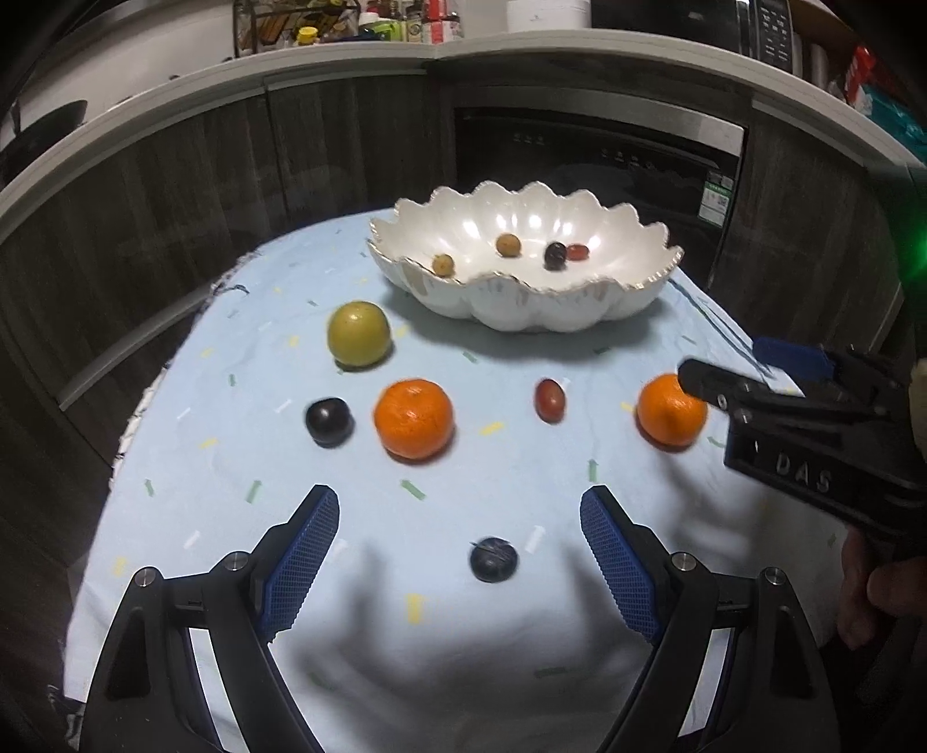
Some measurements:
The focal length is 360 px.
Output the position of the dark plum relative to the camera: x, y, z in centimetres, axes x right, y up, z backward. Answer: (-7.4, -1.6, -19.6)
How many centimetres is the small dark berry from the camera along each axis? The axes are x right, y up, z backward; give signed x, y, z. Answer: (1.5, -7.2, -14.5)
